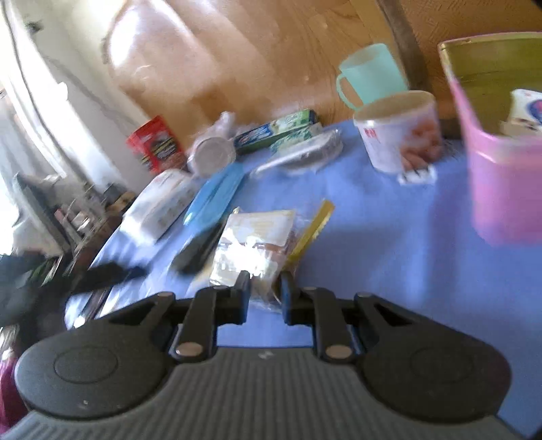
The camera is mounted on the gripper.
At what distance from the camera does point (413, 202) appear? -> about 6.7 inches
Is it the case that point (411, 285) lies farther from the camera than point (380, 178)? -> no
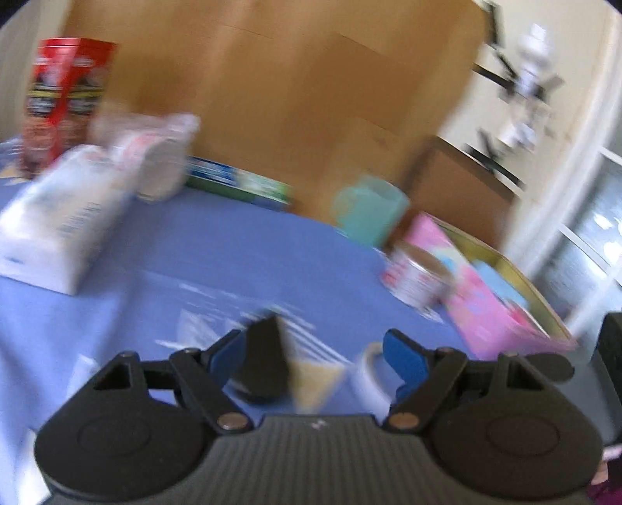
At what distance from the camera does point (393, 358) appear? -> about 5.2 inches
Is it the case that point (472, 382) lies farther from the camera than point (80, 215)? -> no
